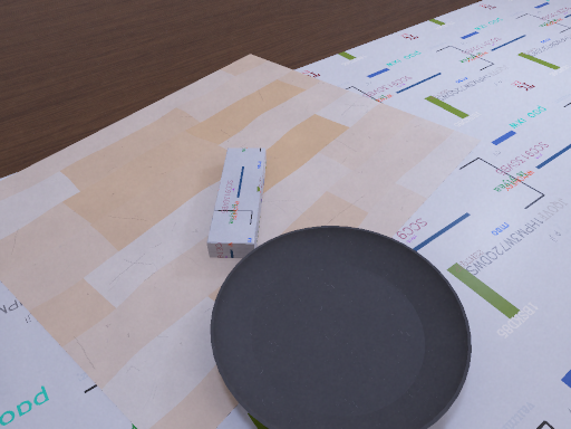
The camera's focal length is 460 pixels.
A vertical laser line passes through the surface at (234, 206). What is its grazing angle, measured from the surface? 90°.
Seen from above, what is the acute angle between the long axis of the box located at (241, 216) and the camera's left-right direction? 88°.
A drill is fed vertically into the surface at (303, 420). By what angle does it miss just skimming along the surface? 62°.
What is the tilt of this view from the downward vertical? 46°.
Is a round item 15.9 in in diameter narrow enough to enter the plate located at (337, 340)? No.
